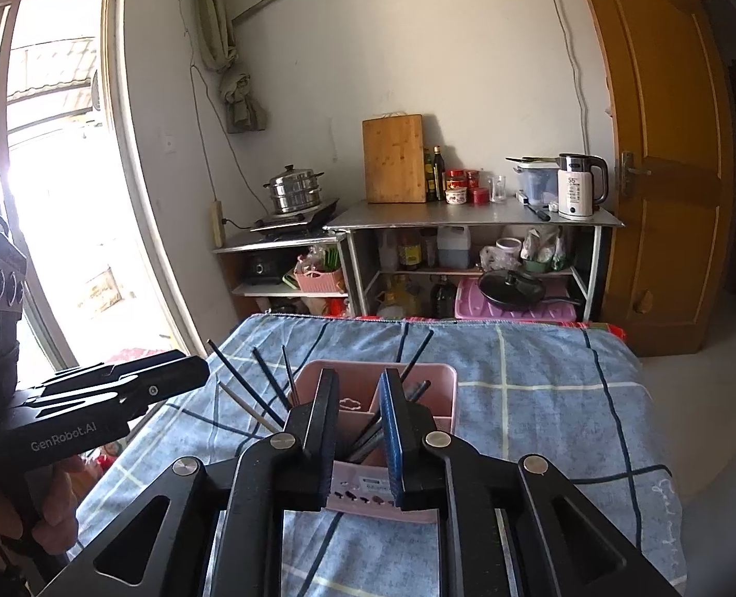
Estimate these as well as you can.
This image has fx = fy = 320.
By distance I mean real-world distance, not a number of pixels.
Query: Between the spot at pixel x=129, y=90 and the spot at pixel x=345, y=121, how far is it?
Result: 111.0 centimeters.
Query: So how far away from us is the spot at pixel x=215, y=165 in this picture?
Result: 142.9 centimeters.
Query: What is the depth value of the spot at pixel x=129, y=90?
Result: 87.1 centimeters.
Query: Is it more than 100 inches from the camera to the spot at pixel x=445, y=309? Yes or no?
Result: No.
